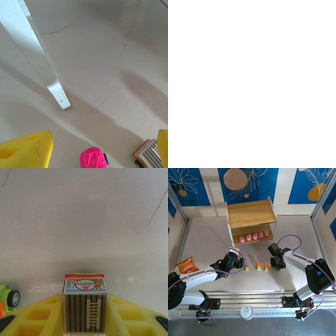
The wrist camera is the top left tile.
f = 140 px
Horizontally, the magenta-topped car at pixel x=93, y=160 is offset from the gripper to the left.
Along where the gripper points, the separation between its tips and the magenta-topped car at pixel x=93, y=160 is 2.3 cm.
